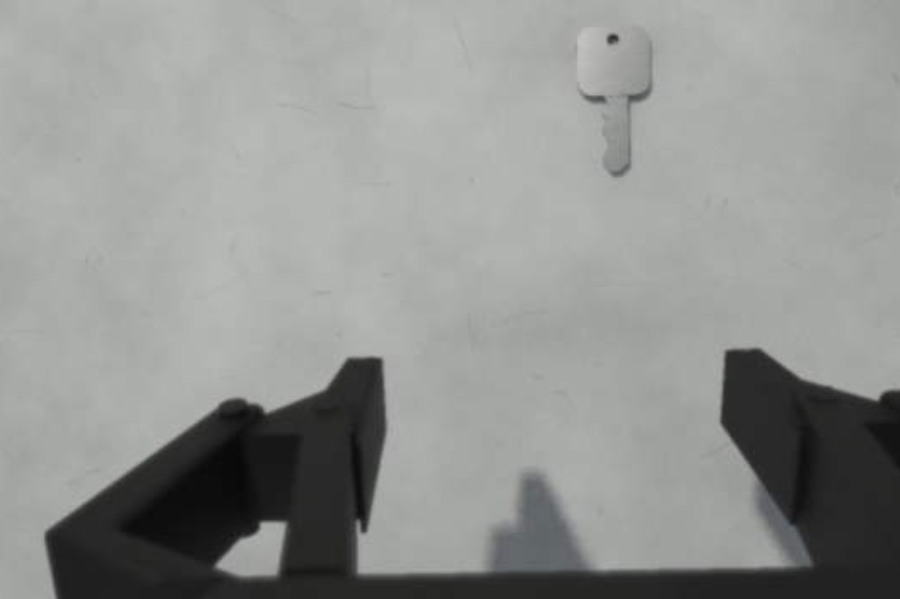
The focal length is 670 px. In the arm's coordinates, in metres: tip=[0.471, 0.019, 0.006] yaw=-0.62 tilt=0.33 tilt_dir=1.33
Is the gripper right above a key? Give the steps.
Key: pixel (613, 81)
Spot straight below the gripper: (552, 333)
Offset right in the picture: about 0.022 m
Offset up in the picture: about 0.082 m
Picture right, in the arm's axes = (cos(yaw), sin(yaw)) = (cos(-0.62), sin(-0.62)) = (0.814, -0.581)
Picture up, in the arm's axes = (-sin(yaw), cos(yaw)) = (0.581, 0.814)
Move = offset right * picture right + offset up * picture up = 0.022 * (0.814, -0.581) + 0.082 * (0.581, 0.814) = (0.066, 0.054) m
Goal = tip + move = (0.471, 0.019) + (0.066, 0.054) = (0.537, 0.073) m
Distance to move = sqrt(0.066^2 + 0.054^2) = 0.085 m
Lined up (within 0.02 m)? 0.085 >= 0.02, so no
